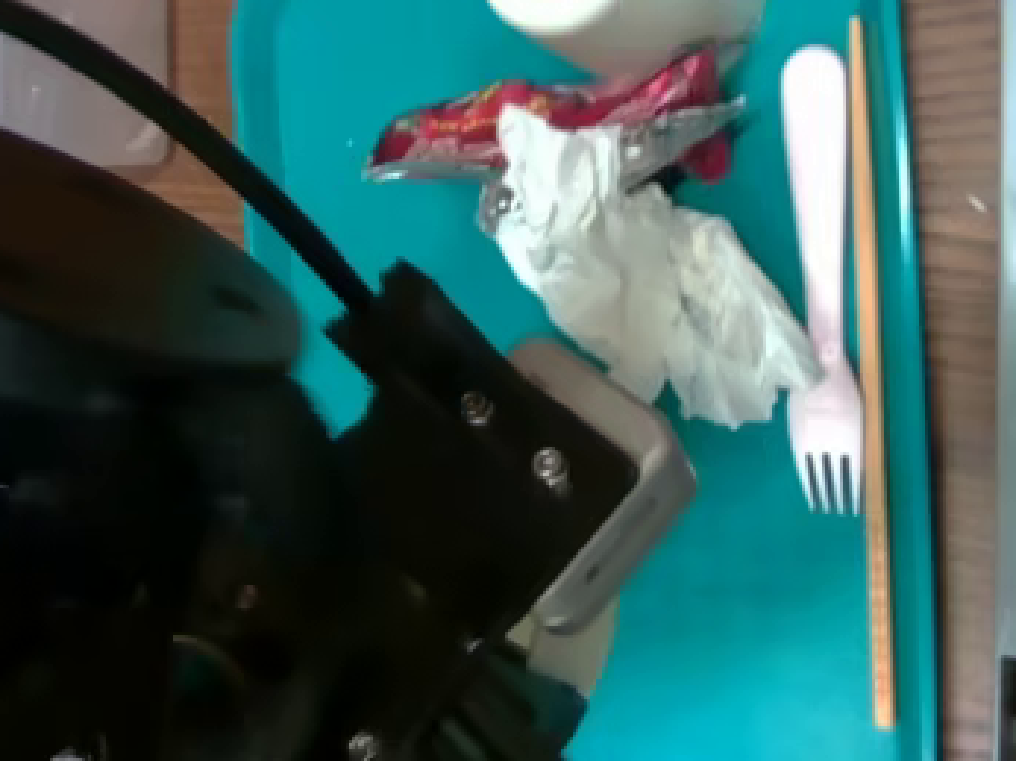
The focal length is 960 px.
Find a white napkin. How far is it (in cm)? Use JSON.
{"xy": [641, 274], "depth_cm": 32.4}
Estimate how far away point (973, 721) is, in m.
0.316
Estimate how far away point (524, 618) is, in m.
0.169
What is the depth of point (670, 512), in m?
0.174
